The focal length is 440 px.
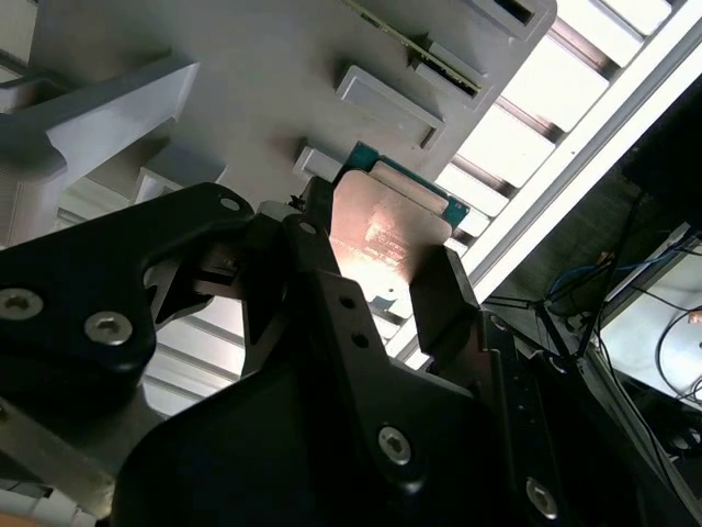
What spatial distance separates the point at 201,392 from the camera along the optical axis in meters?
0.366

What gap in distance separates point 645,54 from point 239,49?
20.7 centimetres

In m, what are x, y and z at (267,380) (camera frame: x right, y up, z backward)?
(-0.014, -0.020, -0.073)

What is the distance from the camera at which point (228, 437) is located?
0.061 meters

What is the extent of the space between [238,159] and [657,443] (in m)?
1.120

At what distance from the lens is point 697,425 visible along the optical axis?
156.7 centimetres

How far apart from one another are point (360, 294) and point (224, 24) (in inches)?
7.23

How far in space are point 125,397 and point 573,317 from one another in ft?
4.842

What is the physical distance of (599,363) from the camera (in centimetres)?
106.5

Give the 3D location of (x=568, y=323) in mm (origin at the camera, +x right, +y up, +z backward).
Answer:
(679, -192, -1338)

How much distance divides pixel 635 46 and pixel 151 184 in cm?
25.9

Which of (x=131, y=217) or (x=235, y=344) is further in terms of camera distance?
(x=235, y=344)

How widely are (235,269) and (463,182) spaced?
0.189 m

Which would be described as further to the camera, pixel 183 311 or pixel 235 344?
pixel 235 344

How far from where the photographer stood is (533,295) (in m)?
1.352

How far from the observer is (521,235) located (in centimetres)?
27.8

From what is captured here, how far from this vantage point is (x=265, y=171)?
25.2cm

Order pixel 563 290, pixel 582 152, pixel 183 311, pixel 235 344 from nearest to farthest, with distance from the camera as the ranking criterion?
pixel 183 311
pixel 582 152
pixel 235 344
pixel 563 290

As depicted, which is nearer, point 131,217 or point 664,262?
point 131,217

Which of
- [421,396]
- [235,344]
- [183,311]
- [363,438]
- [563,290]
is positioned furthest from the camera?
[563,290]

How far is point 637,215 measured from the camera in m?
1.165

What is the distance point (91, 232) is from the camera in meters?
0.079

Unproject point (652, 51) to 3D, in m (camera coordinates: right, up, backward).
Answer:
(0.155, 0.107, -0.220)
